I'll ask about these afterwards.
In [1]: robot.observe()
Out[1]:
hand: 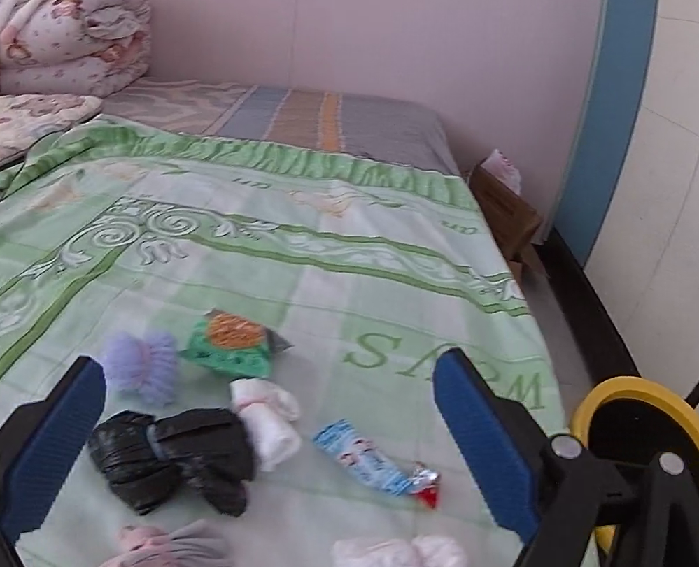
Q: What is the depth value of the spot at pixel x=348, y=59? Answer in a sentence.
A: The camera sees the spot at pixel x=348, y=59 at a depth of 148 cm.
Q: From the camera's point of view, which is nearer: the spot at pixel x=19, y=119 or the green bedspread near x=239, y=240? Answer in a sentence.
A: Depth-wise, of the spot at pixel x=19, y=119 and the green bedspread near x=239, y=240, the nearer is the green bedspread near x=239, y=240.
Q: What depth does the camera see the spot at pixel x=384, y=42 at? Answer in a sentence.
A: The distance between the lens and the spot at pixel x=384, y=42 is 143 cm.
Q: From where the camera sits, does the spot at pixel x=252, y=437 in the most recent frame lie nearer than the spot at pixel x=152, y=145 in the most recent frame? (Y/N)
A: Y
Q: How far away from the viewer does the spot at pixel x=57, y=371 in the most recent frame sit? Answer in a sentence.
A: Along the camera's viewing axis, the spot at pixel x=57, y=371 in the most recent frame is 31 cm out.
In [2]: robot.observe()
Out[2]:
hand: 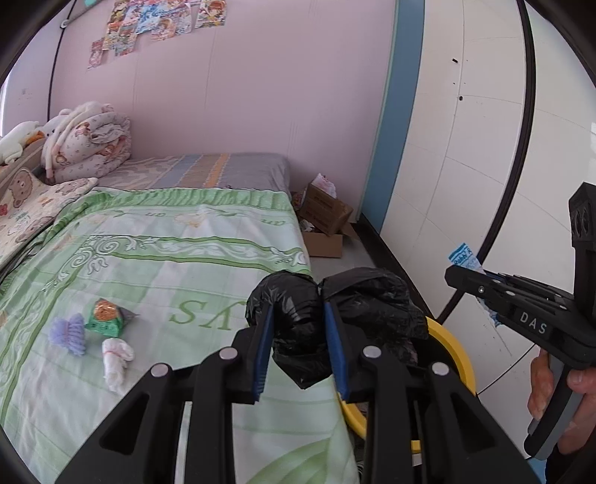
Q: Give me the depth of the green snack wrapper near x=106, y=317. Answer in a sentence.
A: The distance between the lens and the green snack wrapper near x=106, y=317 is 24 cm.
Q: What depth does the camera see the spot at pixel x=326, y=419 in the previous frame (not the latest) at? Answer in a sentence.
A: The estimated depth of the spot at pixel x=326, y=419 in the previous frame (not the latest) from the camera is 34 cm.
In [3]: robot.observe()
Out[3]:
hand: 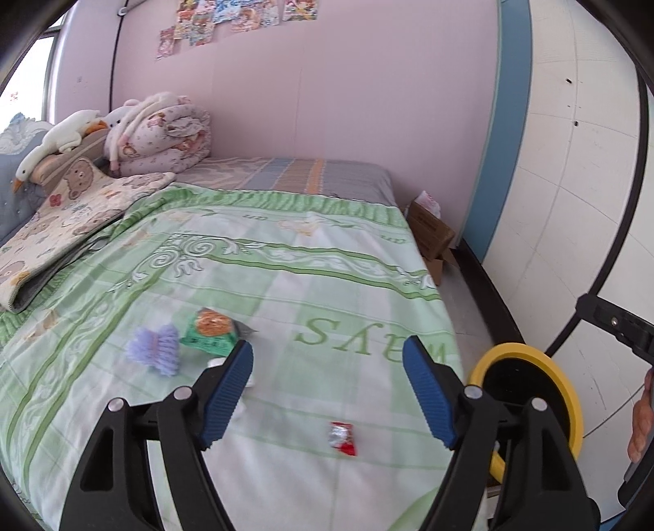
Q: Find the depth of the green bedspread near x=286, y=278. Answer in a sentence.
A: The green bedspread near x=286, y=278 sits 43 cm from the camera.
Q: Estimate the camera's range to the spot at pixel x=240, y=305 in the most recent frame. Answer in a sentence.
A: Looking through the camera, the spot at pixel x=240, y=305 in the most recent frame is about 37 cm away.
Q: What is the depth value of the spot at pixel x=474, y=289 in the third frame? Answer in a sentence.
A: The picture puts the spot at pixel x=474, y=289 in the third frame at a depth of 134 cm.
